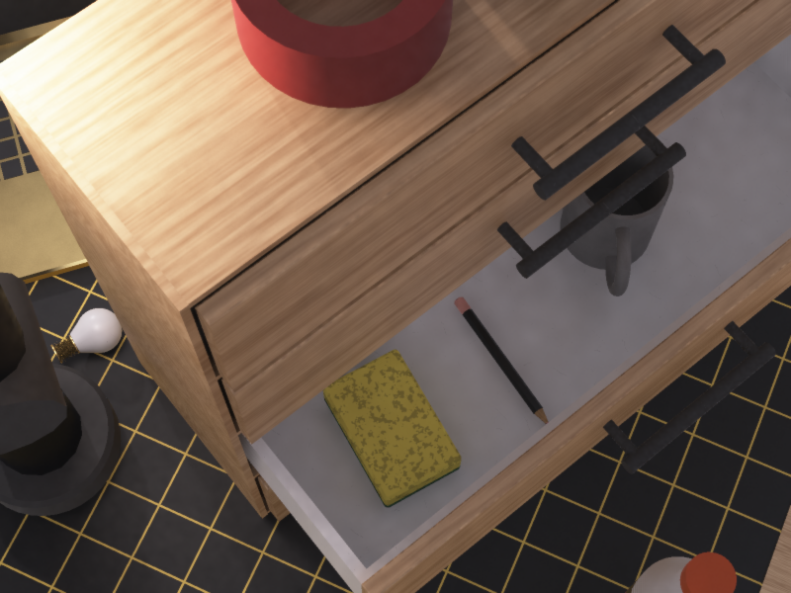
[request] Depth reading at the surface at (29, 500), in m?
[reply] 1.045
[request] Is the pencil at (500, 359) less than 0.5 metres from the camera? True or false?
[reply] false
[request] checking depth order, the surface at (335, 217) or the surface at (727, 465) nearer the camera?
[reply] surface at (335, 217)
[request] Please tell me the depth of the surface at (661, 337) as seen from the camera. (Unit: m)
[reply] 0.916
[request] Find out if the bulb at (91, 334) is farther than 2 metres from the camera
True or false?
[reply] false
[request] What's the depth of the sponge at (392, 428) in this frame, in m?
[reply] 0.953
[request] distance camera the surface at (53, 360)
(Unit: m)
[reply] 1.121
